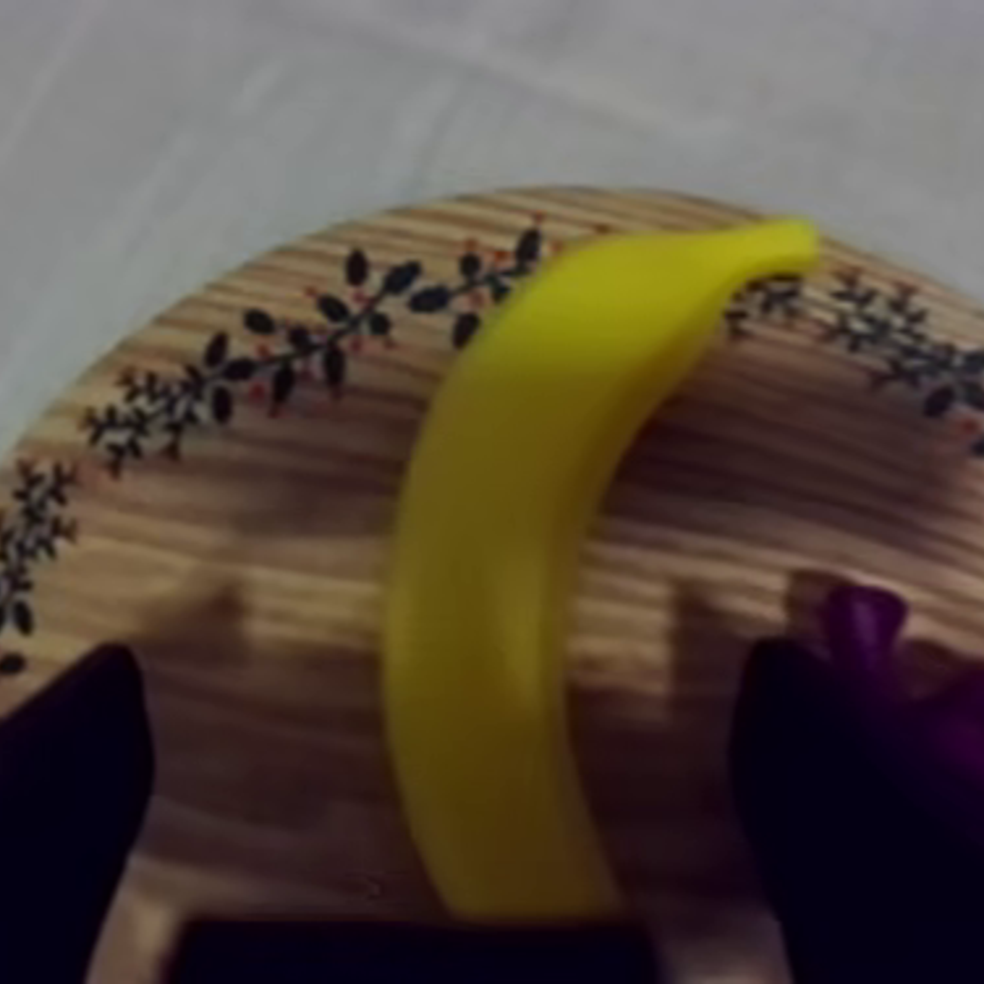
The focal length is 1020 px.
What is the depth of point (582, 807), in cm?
17.1
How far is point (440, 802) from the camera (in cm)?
16.4
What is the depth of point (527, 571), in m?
0.166
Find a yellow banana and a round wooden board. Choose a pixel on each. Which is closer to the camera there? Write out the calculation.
Yellow banana: pixel (514, 577), depth ≈ 16.6 cm
Round wooden board: pixel (228, 501), depth ≈ 19.9 cm
Comparison: 16.6 < 19.9
Closer to the camera: yellow banana
